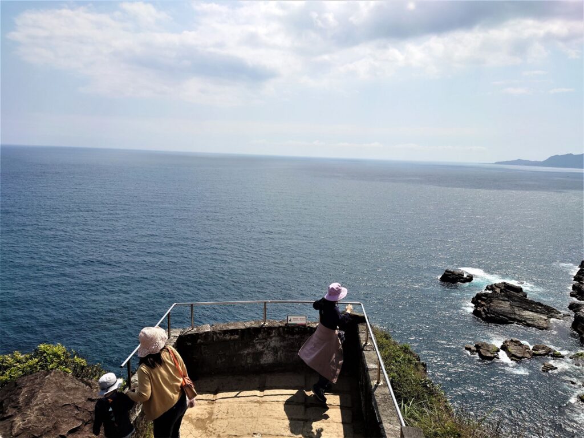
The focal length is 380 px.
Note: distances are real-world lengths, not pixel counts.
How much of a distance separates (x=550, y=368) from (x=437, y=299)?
514 inches

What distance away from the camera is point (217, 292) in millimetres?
40000

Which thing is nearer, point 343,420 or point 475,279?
point 343,420

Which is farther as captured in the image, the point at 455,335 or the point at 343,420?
the point at 455,335

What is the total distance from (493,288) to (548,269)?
14.8 m

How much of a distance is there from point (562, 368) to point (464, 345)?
268 inches

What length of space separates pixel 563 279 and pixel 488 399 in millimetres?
29905

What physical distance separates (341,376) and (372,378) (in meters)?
1.53

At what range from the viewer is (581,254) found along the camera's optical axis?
186ft

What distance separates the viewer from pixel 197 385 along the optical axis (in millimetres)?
7773

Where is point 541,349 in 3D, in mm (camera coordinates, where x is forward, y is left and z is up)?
(31141, -20309, -10653)

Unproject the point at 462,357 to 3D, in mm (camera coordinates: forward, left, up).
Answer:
(30562, -13645, -11048)

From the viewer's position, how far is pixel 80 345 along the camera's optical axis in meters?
30.3

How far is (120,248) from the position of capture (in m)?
51.0

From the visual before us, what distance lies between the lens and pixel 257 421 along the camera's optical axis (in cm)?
655

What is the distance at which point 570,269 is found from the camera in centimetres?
5034

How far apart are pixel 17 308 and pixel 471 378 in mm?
38978

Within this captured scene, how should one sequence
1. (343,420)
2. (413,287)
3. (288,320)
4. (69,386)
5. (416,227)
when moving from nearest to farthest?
(343,420) → (288,320) → (69,386) → (413,287) → (416,227)

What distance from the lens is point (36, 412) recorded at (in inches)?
424

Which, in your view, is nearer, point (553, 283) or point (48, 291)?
point (48, 291)

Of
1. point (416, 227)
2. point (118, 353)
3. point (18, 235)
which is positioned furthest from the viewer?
point (416, 227)

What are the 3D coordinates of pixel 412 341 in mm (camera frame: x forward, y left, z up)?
(32594, -10227, -10470)

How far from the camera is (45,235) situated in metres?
54.1
